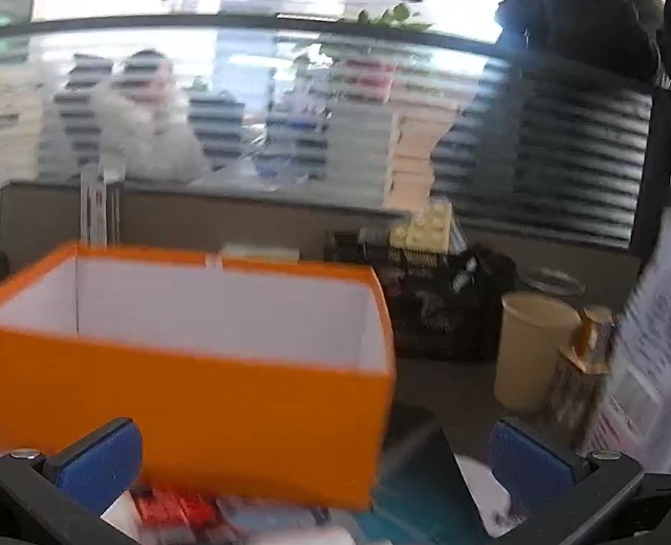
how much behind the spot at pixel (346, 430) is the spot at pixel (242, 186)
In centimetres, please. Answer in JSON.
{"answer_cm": 32.4}
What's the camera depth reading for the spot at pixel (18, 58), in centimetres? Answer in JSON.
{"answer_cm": 59.0}
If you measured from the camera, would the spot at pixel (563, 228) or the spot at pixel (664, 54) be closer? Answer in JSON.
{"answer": "spot at pixel (664, 54)"}
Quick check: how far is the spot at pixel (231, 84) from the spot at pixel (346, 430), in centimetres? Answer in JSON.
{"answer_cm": 44.7}
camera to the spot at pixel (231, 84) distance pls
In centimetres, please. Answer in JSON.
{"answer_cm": 60.2}
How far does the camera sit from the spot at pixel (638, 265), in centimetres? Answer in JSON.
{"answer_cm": 63.6}
